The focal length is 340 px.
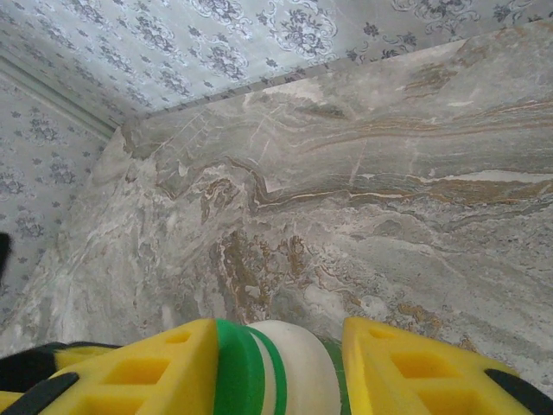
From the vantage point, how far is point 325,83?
30.4cm

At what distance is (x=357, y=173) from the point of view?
23.4 cm

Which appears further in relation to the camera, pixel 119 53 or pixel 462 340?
pixel 119 53

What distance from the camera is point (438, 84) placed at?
0.226 meters

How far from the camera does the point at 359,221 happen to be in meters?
0.215

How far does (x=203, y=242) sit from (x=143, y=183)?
7.73 inches

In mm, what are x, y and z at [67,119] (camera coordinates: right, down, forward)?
(-415, -174, 661)

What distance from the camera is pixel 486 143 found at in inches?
7.33

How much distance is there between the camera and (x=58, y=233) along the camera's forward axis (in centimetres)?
59.4

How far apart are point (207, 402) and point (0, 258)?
0.458 feet

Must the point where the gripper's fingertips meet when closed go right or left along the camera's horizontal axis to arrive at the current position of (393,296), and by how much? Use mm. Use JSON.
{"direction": "right", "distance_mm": 61}

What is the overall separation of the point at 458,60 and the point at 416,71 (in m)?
0.028

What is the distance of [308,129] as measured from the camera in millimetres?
289

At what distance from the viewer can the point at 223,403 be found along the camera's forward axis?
0.086 meters

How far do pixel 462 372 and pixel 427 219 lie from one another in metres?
0.137

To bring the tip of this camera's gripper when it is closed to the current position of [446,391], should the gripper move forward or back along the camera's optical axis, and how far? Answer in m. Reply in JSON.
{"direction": "back", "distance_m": 0.035}

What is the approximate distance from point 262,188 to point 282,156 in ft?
0.109

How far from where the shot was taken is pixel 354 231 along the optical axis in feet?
0.703

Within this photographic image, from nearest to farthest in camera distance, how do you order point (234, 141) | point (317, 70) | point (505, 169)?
point (505, 169) → point (317, 70) → point (234, 141)

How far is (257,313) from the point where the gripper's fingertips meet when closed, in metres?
0.145

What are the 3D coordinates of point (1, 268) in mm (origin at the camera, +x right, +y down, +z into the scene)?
(-131, 29, 159)

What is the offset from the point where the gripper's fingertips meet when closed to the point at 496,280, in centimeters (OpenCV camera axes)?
(10.0, -0.2, 6.1)

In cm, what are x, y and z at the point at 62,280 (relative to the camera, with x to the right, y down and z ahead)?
(-30.9, 10.4, 48.0)

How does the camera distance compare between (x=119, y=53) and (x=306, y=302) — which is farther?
(x=119, y=53)

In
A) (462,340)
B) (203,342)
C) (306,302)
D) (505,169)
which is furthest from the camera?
(306,302)

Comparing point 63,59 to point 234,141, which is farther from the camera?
point 63,59

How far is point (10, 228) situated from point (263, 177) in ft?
1.861
